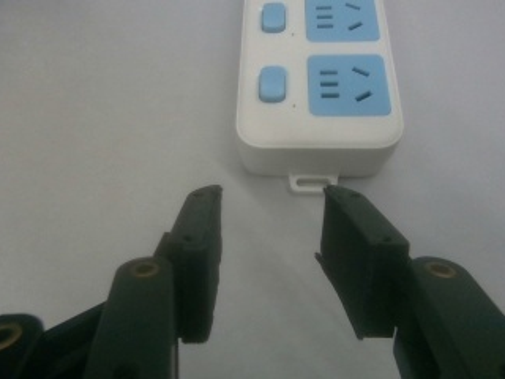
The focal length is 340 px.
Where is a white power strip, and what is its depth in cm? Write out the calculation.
Pixel: (321, 119)
Opposite edges: (239, 96), (398, 96)
Size in pixels = 398 - 239 = 159 px
Physical size ~ 6.9 cm
Depth = focal length * physical size / size in pixels = 340 * 6.9 / 159 = 14.8 cm
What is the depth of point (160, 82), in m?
0.197
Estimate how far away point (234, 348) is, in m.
0.139
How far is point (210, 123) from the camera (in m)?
0.184
